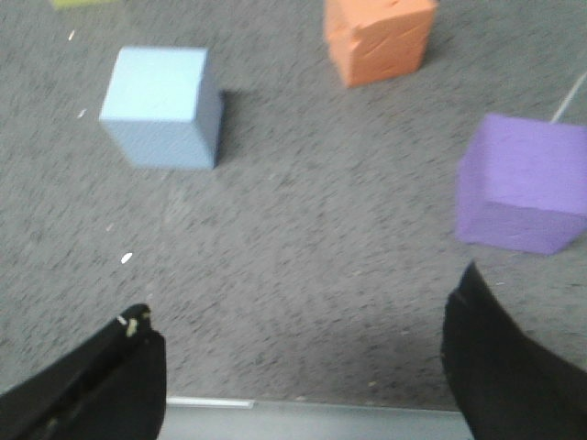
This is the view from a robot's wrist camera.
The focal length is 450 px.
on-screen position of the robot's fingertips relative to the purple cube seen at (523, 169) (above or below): below
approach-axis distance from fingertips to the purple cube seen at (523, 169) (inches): 5.7
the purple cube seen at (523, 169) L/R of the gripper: right
